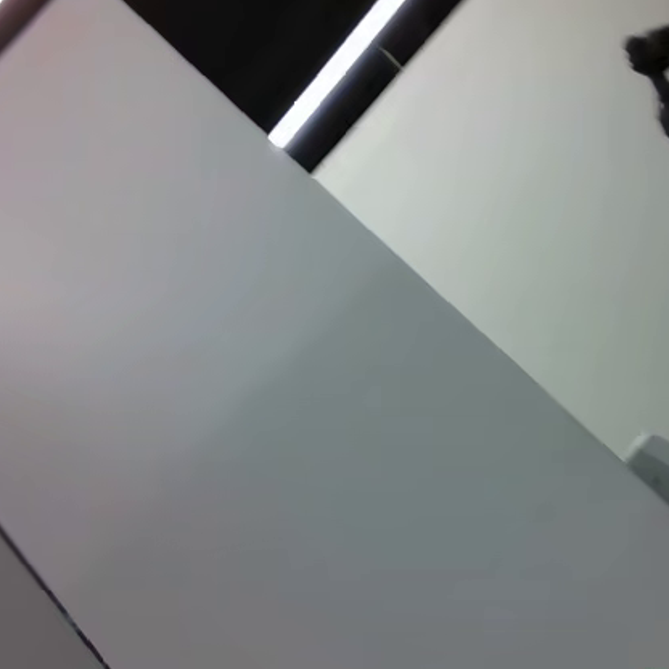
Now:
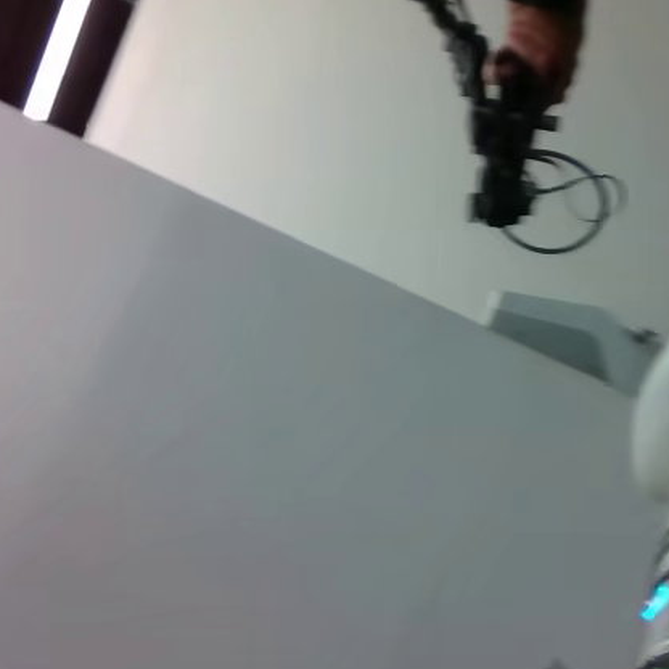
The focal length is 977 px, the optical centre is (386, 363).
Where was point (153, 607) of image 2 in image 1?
[239, 612]
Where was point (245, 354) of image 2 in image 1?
[395, 414]
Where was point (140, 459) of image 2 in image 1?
[273, 476]
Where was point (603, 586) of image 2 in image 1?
out of view
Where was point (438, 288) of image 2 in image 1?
[590, 412]
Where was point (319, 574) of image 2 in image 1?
[394, 638]
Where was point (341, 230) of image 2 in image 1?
[515, 328]
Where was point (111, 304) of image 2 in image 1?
[295, 332]
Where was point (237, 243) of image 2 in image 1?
[421, 313]
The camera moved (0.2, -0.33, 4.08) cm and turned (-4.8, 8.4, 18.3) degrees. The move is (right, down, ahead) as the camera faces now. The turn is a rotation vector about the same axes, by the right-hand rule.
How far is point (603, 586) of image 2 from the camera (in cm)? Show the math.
Same point in image 1: out of view, so can't triangulate
Estimated depth: about 67.5 cm
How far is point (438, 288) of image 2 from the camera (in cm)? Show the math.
Same point in image 1: (590, 412)
Lens distortion: small
With the camera's turn undone = (590, 412) rotated by (4.8, -8.4, -18.3) degrees = (439, 288)
Parallax in x = 439 - 438 = 1 px, too small to triangulate
Estimated depth: about 280.3 cm
